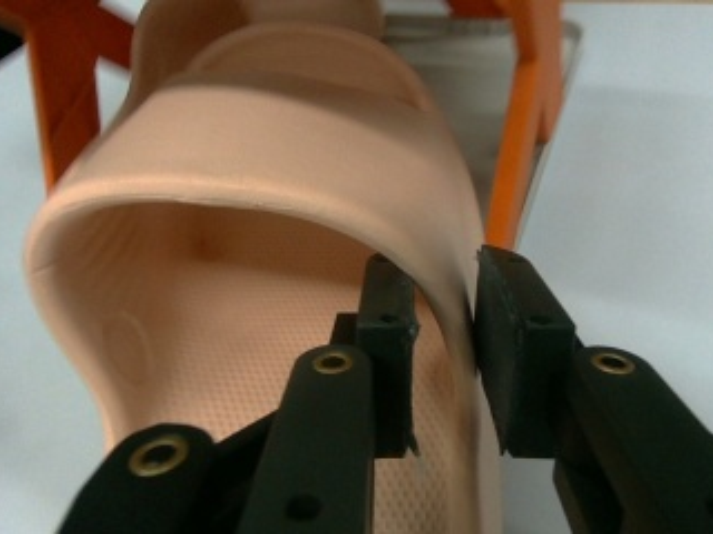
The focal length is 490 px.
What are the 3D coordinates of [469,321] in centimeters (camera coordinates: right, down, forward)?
(2.2, 1.1, 9.4)

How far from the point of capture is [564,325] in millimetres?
69

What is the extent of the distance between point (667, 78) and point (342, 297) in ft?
0.744

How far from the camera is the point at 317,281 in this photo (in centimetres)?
17.3

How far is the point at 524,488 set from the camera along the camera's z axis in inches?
5.87

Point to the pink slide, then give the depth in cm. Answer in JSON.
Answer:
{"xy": [259, 277], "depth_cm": 16.9}

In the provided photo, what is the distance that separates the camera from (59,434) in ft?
0.660

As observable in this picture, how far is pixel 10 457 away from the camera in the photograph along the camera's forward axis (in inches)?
7.88

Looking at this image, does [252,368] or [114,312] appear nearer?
[114,312]

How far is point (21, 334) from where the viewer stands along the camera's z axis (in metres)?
0.239

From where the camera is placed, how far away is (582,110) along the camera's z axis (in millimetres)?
252

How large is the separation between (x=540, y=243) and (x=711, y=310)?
0.069 meters

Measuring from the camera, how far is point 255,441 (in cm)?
6.5

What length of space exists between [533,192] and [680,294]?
2.99 inches

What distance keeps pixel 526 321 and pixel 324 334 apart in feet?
0.328

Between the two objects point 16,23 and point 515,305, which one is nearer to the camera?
point 515,305

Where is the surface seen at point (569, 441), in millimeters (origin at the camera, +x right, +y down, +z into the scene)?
(30, 25, 67)

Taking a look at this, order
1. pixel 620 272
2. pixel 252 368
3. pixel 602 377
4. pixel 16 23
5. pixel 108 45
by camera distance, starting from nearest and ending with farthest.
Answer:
1. pixel 602 377
2. pixel 252 368
3. pixel 620 272
4. pixel 16 23
5. pixel 108 45
